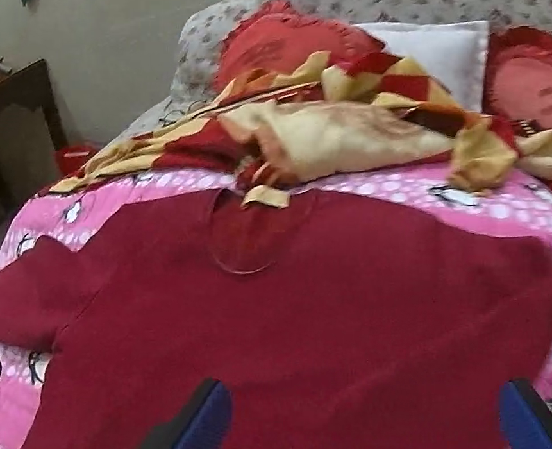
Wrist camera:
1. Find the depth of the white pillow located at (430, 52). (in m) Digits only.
0.720
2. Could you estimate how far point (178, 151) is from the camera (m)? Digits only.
0.502
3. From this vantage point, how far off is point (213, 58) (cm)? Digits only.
97.6
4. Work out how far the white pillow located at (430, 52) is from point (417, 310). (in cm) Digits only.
66.1
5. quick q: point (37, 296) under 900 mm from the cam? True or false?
true
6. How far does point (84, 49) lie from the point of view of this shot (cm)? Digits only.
146.7
